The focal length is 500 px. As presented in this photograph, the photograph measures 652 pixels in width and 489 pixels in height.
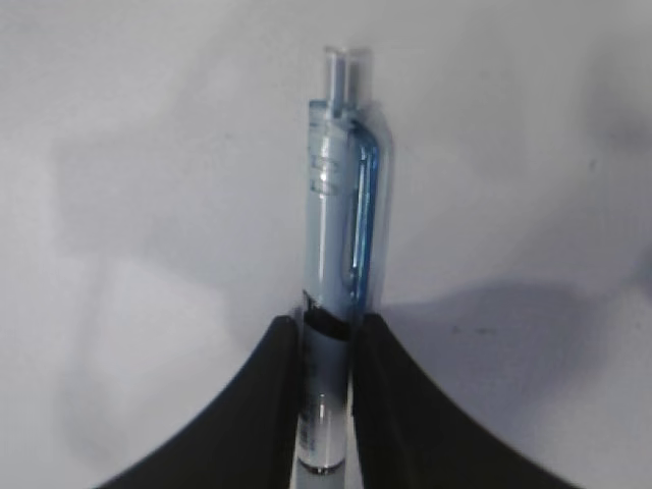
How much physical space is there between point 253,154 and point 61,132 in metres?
0.047

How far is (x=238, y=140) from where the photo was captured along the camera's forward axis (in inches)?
4.55

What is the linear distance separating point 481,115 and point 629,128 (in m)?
0.030

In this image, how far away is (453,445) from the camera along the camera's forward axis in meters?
0.069

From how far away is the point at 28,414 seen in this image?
135 mm

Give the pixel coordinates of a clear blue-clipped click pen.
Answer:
(336, 245)

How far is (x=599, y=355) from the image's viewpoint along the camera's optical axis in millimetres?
115

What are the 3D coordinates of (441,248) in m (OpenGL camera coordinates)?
(0.026, -0.005, -0.115)

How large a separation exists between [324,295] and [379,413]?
33mm

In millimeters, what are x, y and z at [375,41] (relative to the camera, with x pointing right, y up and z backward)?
(10, 40, -109)

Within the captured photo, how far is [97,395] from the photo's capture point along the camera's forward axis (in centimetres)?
13.2

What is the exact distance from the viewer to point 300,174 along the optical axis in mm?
116

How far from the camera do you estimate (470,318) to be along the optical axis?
11.7cm

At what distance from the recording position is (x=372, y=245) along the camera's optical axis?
116mm

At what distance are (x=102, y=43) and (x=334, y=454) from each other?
109 millimetres
